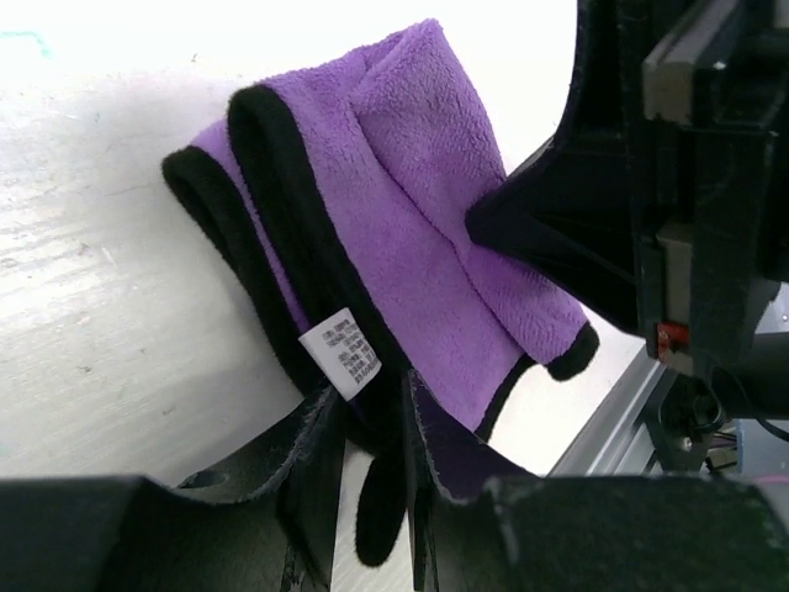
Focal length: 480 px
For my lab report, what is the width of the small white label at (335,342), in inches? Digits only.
0.9
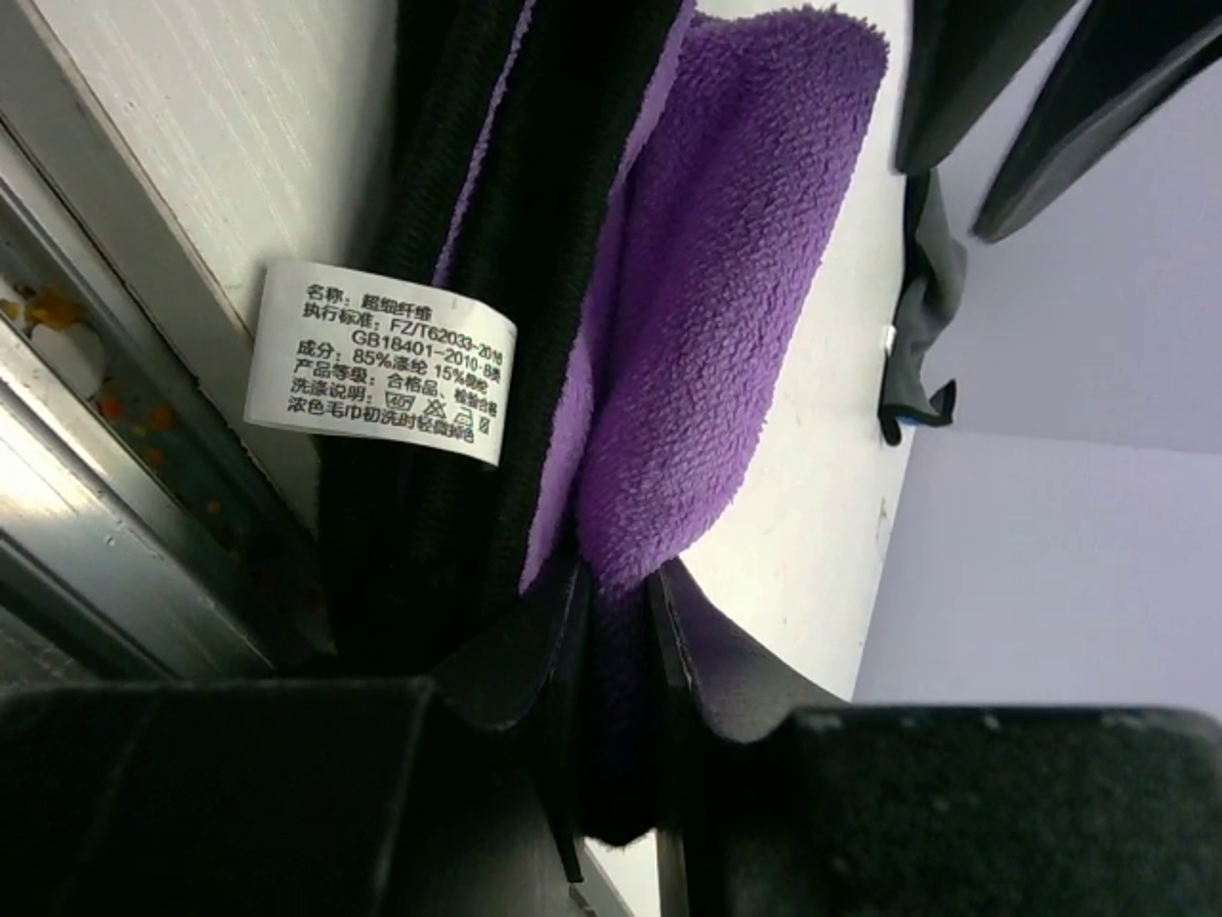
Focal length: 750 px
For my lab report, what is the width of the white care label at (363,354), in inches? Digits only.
0.8
